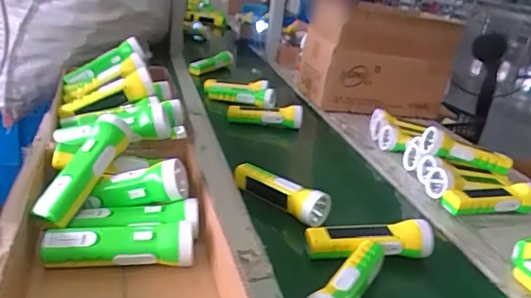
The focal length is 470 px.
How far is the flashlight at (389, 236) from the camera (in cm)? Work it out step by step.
Edges: (305, 238), (434, 238)
Actual size ≈ 17.6 cm
Apparent size = 434 - 305 = 129 px
Distance = focal length * actual size / apparent size = 470 * 17.6 / 129 = 64.1 cm
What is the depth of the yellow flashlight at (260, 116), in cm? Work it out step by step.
Edges: (227, 116), (303, 116)
Actual size ≈ 17.8 cm
Apparent size = 303 - 227 = 76 px
Distance = focal length * actual size / apparent size = 470 * 17.8 / 76 = 110.1 cm
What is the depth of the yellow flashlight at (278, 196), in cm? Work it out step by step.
Edges: (233, 177), (329, 213)
Actual size ≈ 16.2 cm
Apparent size = sqrt((329 - 233)^2 + (213 - 177)^2) = 103 px
Distance = focal length * actual size / apparent size = 470 * 16.2 / 103 = 73.9 cm
